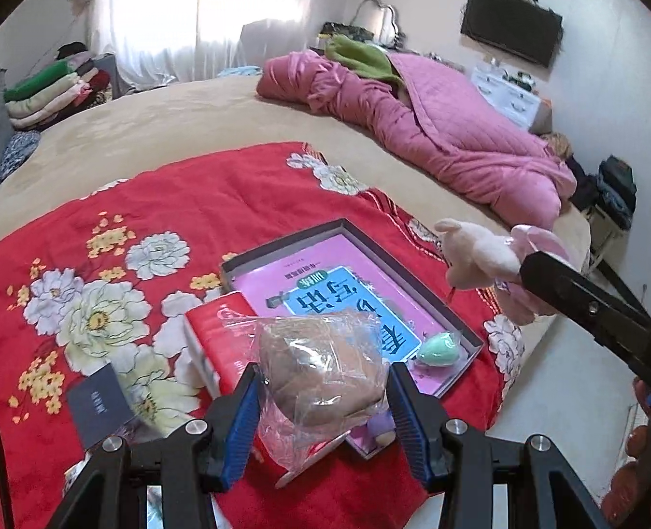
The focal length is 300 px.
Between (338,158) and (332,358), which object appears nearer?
(332,358)

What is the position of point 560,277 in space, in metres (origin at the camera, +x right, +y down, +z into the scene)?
(0.097, 0.003, 0.095)

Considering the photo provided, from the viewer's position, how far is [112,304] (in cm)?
34.5

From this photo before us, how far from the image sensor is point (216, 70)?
2.189m

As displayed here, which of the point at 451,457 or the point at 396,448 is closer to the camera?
the point at 451,457

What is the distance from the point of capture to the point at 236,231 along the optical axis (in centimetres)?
48.4

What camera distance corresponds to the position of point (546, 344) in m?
0.996

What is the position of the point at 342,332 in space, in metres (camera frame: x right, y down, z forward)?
(0.006, 0.025, 0.109)

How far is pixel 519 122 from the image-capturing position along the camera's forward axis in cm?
150.4

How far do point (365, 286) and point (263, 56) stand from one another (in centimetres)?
296.9

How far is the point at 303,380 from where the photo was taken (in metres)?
0.092

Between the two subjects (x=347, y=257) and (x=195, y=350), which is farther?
(x=347, y=257)

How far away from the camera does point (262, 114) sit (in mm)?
949

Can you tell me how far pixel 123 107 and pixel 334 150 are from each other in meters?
1.120

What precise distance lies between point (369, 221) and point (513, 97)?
1.838 meters

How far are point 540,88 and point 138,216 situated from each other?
2.452m

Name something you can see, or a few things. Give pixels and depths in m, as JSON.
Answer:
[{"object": "pink quilt", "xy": [427, 124], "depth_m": 0.771}, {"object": "open box", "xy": [428, 300], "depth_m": 0.407}, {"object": "green sponge", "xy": [439, 346], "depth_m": 0.328}, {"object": "dark blue card", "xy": [96, 404], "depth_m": 0.201}]

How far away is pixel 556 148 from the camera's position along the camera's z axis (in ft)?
4.401
